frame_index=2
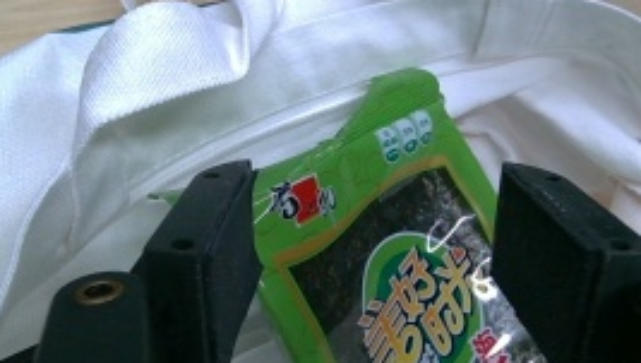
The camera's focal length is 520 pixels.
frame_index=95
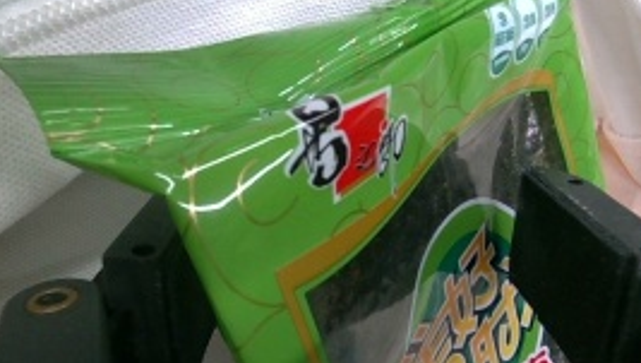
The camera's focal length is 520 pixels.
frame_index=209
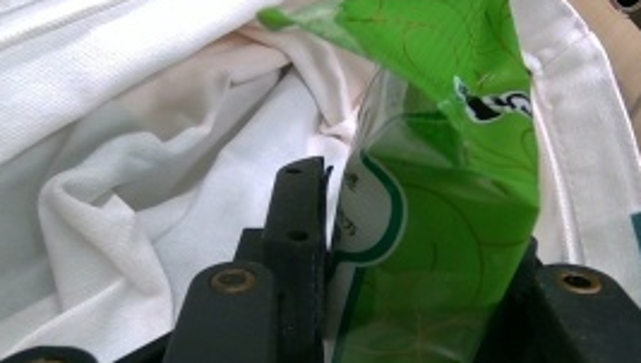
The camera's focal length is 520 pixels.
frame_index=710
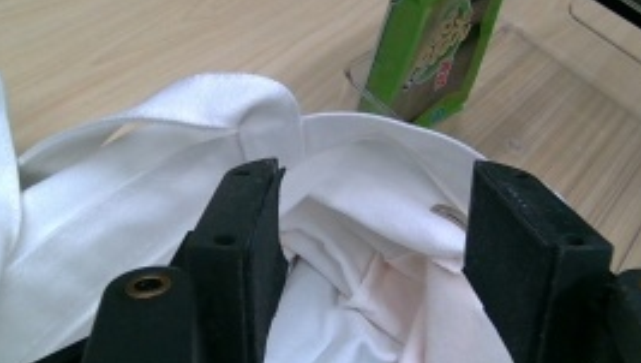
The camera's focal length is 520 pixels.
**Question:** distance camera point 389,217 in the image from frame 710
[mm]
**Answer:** around 221mm

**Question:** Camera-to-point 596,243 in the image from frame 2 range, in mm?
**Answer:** around 78mm

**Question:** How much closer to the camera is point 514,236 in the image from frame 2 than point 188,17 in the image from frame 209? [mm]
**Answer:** 63mm

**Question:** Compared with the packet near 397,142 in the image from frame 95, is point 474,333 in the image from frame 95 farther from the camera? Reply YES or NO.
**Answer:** YES

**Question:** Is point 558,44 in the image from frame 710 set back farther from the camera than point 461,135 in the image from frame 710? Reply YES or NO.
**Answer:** YES

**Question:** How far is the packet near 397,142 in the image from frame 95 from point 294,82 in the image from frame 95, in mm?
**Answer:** around 14mm

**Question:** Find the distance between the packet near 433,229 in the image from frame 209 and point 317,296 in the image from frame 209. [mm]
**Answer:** around 22mm

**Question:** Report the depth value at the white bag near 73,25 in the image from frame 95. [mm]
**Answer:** around 75mm

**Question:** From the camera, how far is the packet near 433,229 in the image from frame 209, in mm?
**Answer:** around 70mm

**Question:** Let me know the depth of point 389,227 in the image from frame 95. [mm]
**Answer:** around 75mm

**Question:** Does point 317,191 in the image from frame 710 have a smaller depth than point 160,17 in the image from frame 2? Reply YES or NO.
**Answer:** NO

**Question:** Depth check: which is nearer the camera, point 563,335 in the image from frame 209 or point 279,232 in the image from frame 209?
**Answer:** point 563,335 in the image from frame 209

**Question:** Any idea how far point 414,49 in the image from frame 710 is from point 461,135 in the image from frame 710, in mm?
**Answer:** around 129mm

